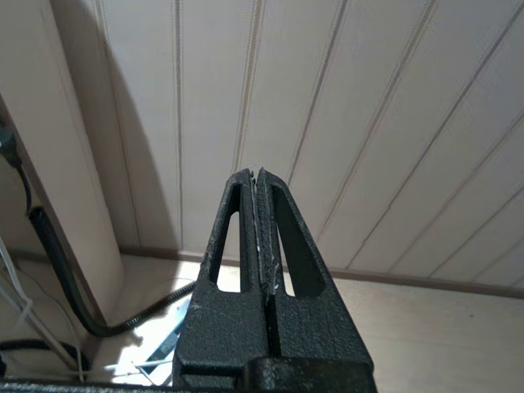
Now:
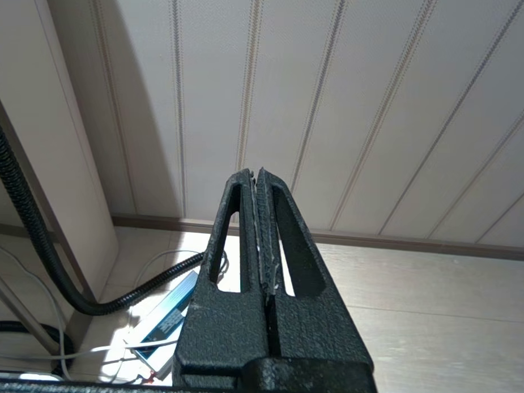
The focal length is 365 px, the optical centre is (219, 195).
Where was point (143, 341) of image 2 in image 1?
[147, 360]
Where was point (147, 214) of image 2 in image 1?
[149, 246]
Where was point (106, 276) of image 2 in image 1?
[114, 300]
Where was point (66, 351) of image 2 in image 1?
[83, 367]
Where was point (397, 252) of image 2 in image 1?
[362, 283]
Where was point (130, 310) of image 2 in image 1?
[134, 331]
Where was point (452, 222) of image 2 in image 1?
[407, 262]
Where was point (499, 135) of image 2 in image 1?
[439, 204]
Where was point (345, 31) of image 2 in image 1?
[312, 130]
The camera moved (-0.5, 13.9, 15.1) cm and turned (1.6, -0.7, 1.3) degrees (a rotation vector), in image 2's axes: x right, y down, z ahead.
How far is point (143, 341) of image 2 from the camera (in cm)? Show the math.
Same point in image 1: (147, 360)
Lens distortion: small
Corrected for the turn = (147, 360) rotated by (-1.6, 0.7, -1.3) degrees = (155, 374)
Disparity in y = 374 - 341 = 33 px
Pixels from centre = 374 - 195 = 179 px
Depth = (focal length × move down - pixels from centre × move ahead) / disparity = (365 × 13.9 - 179 × 15.1) / 33 = (5073.5 - 2702.9) / 33 = 2370.6 / 33 = 71.8 cm
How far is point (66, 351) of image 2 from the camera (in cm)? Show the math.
Same point in image 1: (83, 367)
Lens distortion: small
Corrected for the turn = (83, 367) rotated by (-1.6, 0.7, -1.3) degrees = (90, 382)
Disparity in y = 382 - 351 = 31 px
Pixels from centre = 382 - 195 = 187 px
Depth = (focal length × move down - pixels from centre × move ahead) / disparity = (365 × 13.9 - 187 × 15.1) / 31 = (5073.5 - 2823.7) / 31 = 2249.8 / 31 = 72.6 cm
